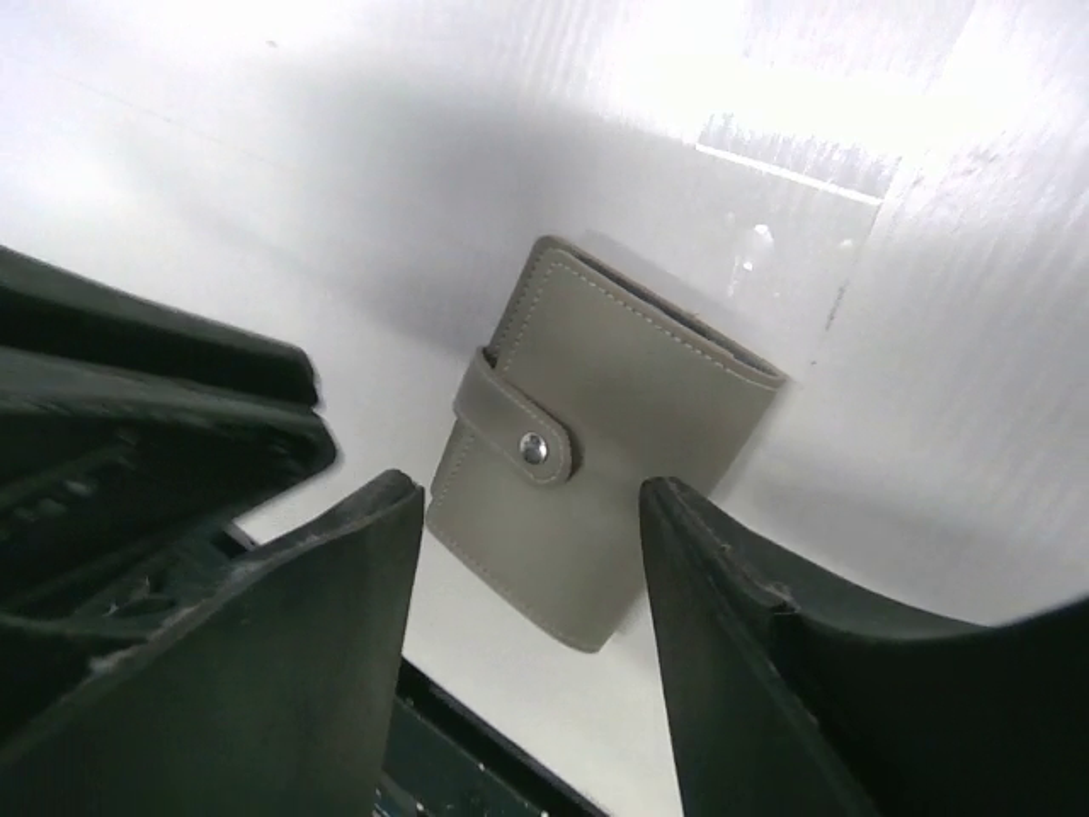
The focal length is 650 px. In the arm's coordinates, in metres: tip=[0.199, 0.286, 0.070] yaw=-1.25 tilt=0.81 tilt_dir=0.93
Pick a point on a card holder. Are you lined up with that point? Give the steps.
Card holder: at (599, 390)
Spot straight below the gripper: (616, 446)
Gap right in the image ≈ -0.005 m
Gap up in the image ≈ 0.015 m
Image right, in the arm's axes = (cos(yaw), sin(yaw)) = (cos(-1.25), sin(-1.25)) = (0.315, -0.949)
Image up, in the arm's axes = (-sin(yaw), cos(yaw)) = (0.949, 0.315)
Move = gap right × image right + gap up × image up = -0.005 × (0.315, -0.949) + 0.015 × (0.949, 0.315) = (0.013, 0.009) m
Target = tip + move = (0.199, 0.286) + (0.013, 0.009) = (0.212, 0.295) m
Length of the move = √(0.013² + 0.009²) = 0.016 m
Lined up (within 0.02 m)? 0.016 < 0.02, so yes
